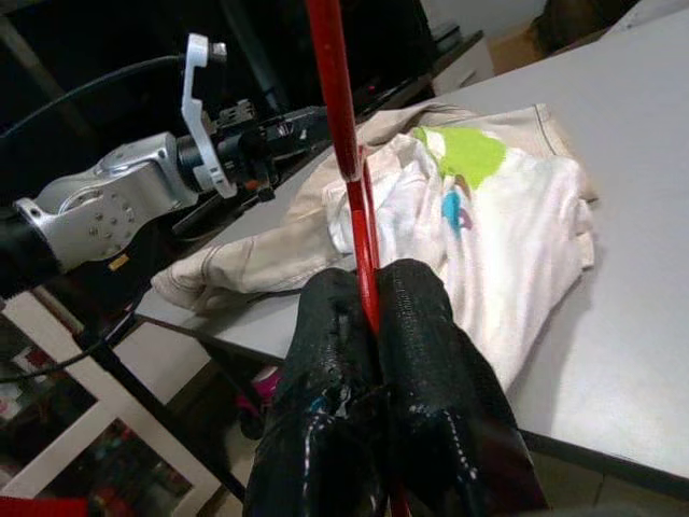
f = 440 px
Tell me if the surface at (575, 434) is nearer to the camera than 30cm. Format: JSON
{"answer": true}
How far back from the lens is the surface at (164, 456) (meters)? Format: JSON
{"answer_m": 1.125}
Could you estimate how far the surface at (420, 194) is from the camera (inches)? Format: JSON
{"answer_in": 13.0}
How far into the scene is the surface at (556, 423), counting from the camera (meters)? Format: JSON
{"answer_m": 0.202}
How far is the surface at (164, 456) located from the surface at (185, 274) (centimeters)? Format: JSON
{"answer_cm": 85.1}
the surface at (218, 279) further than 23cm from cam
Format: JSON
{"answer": true}
